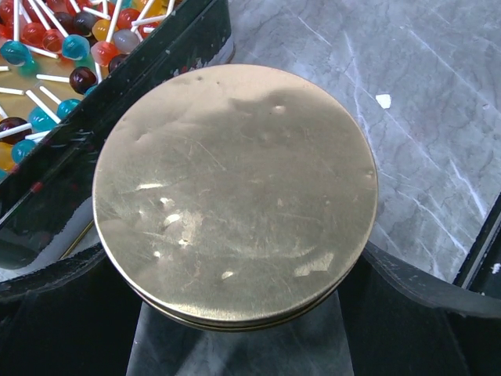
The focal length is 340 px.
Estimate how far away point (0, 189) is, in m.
0.112
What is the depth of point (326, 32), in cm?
20.9
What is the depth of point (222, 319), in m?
0.081
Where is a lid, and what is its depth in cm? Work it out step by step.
Pixel: (235, 180)
Endpoints: (95, 212), (376, 180)
Apparent size = sqrt((376 - 95)^2 + (212 - 180)^2) = 283 px
True size ≈ 7.8 cm
Depth = focal length * true size / apparent size = 340 * 7.8 / 283 = 9.4 cm
